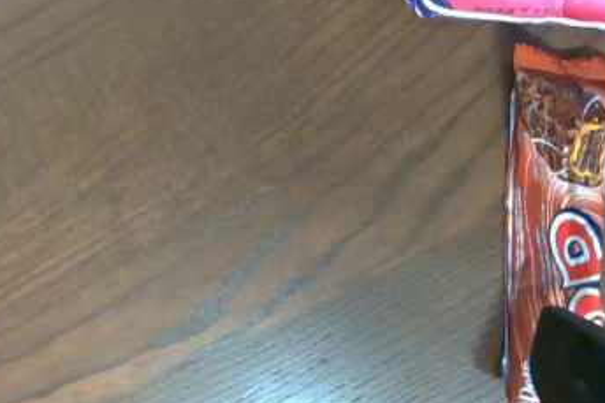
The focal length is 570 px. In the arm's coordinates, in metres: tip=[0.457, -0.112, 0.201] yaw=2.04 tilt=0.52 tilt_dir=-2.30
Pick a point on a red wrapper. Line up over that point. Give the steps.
Red wrapper: pixel (561, 102)
Spot straight below the gripper: (310, 248)
Offset right in the image ≈ 0.118 m
Offset up in the image ≈ 0.072 m
Image right, in the arm's axes = (cos(yaw), sin(yaw)) = (cos(2.04), sin(2.04)) = (-0.452, 0.892)
Image up, in the arm's axes = (-sin(yaw), cos(yaw)) = (-0.892, -0.452)
Move = offset right * image right + offset up * image up = 0.118 * (-0.452, 0.892) + 0.072 * (-0.892, -0.452) = (-0.118, 0.073) m
Goal = tip + move = (0.457, -0.112) + (-0.118, 0.073) = (0.339, -0.039) m
Length of the move = sqrt((-0.118)^2 + 0.073^2) = 0.139 m
Lined up before moving (within 0.02 m)? 0.139 >= 0.02, so no
